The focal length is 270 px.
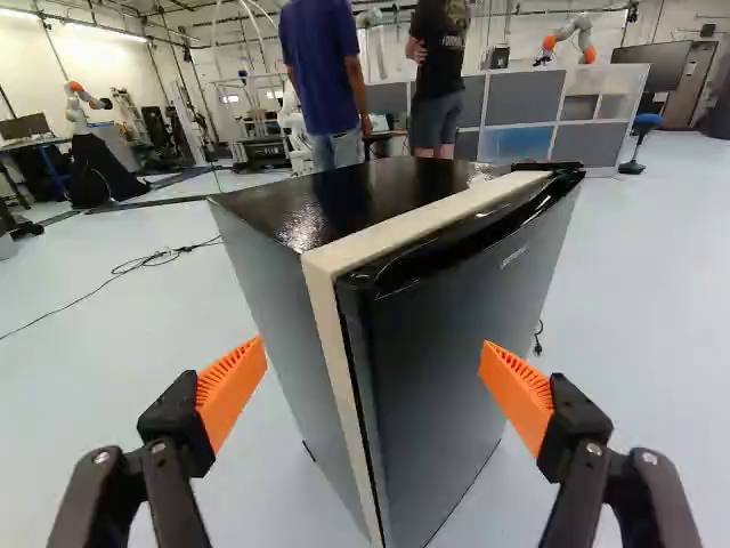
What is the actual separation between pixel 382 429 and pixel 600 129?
4382 mm

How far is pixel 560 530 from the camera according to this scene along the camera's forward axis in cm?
7.8

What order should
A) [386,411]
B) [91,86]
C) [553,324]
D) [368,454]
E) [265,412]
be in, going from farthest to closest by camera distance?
[91,86] > [553,324] > [265,412] > [368,454] > [386,411]

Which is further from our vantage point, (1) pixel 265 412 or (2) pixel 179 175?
(2) pixel 179 175

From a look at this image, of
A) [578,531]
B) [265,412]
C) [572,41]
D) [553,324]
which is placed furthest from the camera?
[572,41]

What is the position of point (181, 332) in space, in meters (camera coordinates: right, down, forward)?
(-0.992, 0.247, 1.401)

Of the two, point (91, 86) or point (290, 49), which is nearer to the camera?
point (290, 49)

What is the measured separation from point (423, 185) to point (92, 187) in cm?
575.2

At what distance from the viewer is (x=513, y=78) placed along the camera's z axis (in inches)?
116.49

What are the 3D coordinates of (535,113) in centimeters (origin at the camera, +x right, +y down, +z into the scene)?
(185.1, -197.3, 311.9)

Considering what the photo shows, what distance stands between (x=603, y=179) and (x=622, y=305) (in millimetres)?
2893

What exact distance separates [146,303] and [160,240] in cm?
127.5

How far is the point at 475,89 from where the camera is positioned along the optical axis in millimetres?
3037

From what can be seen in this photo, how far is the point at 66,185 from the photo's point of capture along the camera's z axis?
13.604 ft

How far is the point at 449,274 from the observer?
25.9 cm

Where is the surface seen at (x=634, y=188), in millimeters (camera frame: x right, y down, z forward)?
(2887, -1064, 2977)

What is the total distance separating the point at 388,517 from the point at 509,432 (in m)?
0.61

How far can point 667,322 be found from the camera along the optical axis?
1253 mm

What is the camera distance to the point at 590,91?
297.7 centimetres

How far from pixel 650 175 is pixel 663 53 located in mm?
4974

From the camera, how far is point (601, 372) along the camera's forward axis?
3.438 feet

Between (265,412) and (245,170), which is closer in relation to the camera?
(265,412)

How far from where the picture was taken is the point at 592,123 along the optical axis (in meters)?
3.14
